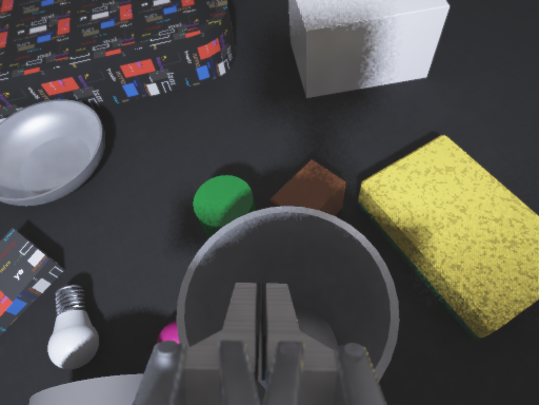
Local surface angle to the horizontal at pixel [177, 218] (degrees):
0
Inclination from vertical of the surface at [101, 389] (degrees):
69
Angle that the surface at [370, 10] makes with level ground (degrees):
0
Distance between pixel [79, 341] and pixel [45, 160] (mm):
167
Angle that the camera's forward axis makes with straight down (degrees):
31
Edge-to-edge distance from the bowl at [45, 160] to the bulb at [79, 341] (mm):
71
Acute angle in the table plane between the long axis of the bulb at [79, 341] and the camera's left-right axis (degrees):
71
